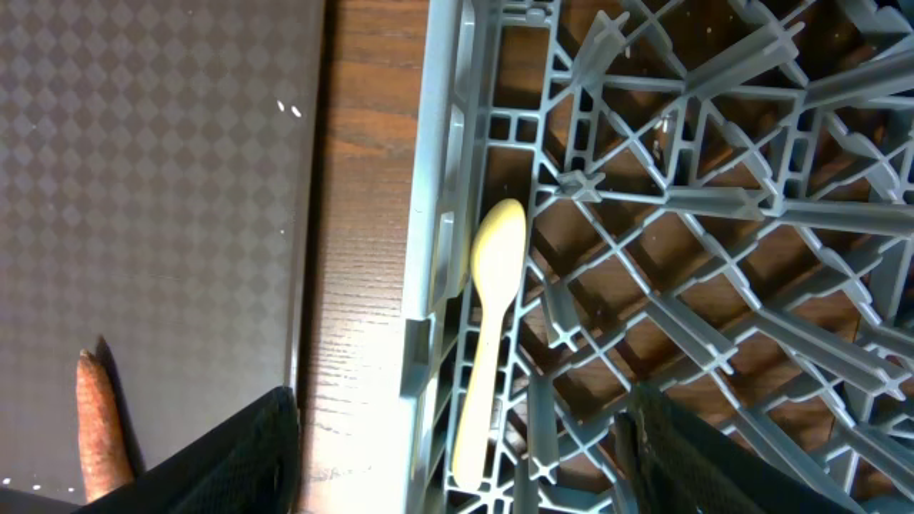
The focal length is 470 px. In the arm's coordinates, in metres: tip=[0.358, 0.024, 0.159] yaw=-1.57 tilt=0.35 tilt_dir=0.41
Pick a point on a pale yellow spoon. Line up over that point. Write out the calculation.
Pale yellow spoon: at (500, 243)
Where the gripper would land: (492, 299)
Offset right in the image ≈ 0.003 m
Offset up in the image ≈ 0.027 m
Image right, in the arm's axes = (cos(yaw), sin(yaw)) = (cos(-1.57), sin(-1.57)) = (0.001, -1.000)
Image up, in the arm's axes = (-sin(yaw), cos(yaw)) = (1.000, 0.001)
Move = offset right × image right + offset up × image up = 0.003 × (0.001, -1.000) + 0.027 × (1.000, 0.001) = (0.027, -0.003) m
New position = tip + move = (0.358, 0.024) + (0.027, -0.003) = (0.385, 0.021) m
Length of the move = √(0.027² + (-0.003)²) = 0.027 m
Lined up to begin with (within 0.02 m)? 0.027 ≥ 0.02, so no
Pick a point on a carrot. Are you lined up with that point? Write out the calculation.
Carrot: at (106, 471)
Where the gripper would land: (492, 299)
Offset right in the image ≈ -0.250 m
Offset up in the image ≈ -0.129 m
Image right, in the arm's axes = (cos(yaw), sin(yaw)) = (cos(-1.57), sin(-1.57)) = (0.001, -1.000)
Image up, in the arm's axes = (-sin(yaw), cos(yaw)) = (1.000, 0.001)
Move = offset right × image right + offset up × image up = -0.250 × (0.001, -1.000) + (-0.129) × (1.000, 0.001) = (-0.129, 0.250) m
New position = tip + move = (0.358, 0.024) + (-0.129, 0.250) = (0.229, 0.274) m
Length of the move = √((-0.129)² + 0.250²) = 0.281 m
Lined up (within 0.02 m)? 0.281 ≥ 0.02, so no
